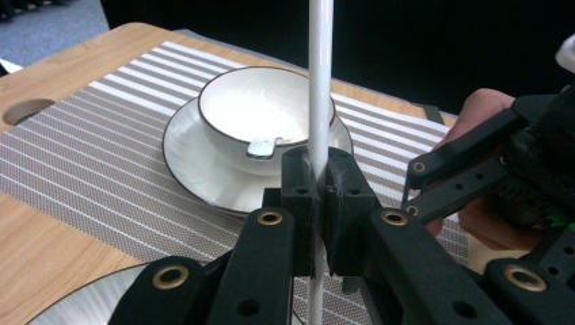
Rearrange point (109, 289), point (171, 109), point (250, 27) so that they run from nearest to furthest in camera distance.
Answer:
1. point (109, 289)
2. point (171, 109)
3. point (250, 27)

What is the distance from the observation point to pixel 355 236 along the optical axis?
0.262 feet

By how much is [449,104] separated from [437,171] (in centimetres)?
122.5

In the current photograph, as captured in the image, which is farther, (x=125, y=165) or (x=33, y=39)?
(x=33, y=39)

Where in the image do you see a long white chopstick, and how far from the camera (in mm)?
(320,81), 88 mm

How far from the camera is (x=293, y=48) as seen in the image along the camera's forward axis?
130.7 cm

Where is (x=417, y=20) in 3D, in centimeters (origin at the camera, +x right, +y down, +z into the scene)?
(45.6, -50.2, 103.1)

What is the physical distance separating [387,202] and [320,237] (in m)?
0.205

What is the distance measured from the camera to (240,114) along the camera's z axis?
11.28 inches

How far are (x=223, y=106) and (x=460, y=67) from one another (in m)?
1.107

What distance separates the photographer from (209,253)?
0.752 ft

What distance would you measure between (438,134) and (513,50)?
2.973 ft

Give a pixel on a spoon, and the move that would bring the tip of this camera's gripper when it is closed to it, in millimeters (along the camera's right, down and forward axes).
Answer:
(263, 146), offset (-25, -18, 77)

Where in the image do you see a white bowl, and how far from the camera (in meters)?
[258,107], 0.293 meters

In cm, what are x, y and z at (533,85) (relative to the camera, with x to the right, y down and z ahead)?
(86.6, -27.3, 102.8)

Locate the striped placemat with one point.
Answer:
(82, 148)

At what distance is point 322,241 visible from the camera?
9.7cm

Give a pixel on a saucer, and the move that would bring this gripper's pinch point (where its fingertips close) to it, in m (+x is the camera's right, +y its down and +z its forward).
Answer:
(197, 163), offset (-0.094, -0.008, 0.163)

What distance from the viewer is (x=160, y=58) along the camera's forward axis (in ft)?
1.381

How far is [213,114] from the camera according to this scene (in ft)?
0.849

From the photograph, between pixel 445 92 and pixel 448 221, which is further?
pixel 445 92

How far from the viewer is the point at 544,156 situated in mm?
123
